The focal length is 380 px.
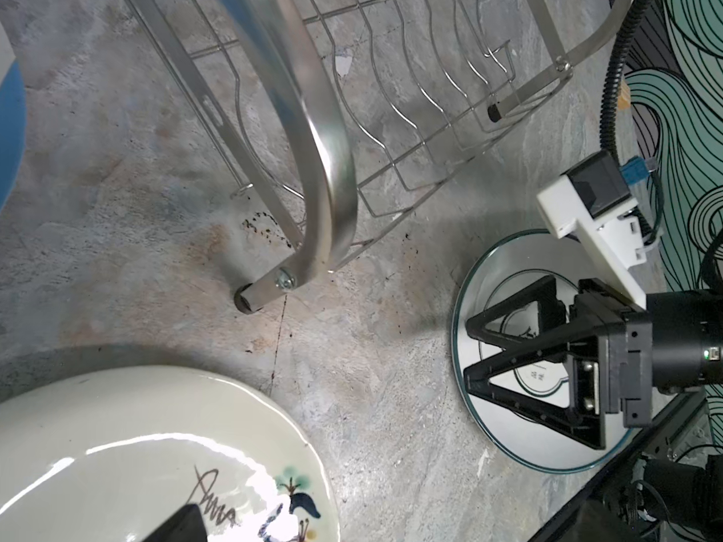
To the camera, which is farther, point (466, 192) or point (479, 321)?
point (466, 192)

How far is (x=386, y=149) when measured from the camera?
30.5 centimetres

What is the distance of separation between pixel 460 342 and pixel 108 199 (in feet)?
0.828

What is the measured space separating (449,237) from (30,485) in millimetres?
291

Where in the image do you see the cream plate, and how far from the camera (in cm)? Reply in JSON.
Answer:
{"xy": [87, 481], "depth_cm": 17.2}

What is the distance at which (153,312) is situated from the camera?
205 mm

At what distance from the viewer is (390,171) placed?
30.8 cm

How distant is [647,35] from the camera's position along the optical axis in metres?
0.640

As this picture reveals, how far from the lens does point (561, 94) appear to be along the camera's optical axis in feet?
1.563

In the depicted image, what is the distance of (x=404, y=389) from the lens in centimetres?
27.9

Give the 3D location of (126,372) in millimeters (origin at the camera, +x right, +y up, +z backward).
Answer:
(-102, -42, -174)

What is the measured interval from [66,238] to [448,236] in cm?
25.3

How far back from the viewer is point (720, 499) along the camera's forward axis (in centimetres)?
33.7

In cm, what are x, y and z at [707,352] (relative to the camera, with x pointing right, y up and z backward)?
(20.0, -4.4, -20.4)

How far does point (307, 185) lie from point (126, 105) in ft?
0.531

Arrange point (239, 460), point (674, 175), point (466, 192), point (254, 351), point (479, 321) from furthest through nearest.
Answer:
point (674, 175), point (466, 192), point (479, 321), point (254, 351), point (239, 460)

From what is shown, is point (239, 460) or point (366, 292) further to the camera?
point (366, 292)

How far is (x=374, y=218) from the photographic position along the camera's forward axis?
291 millimetres
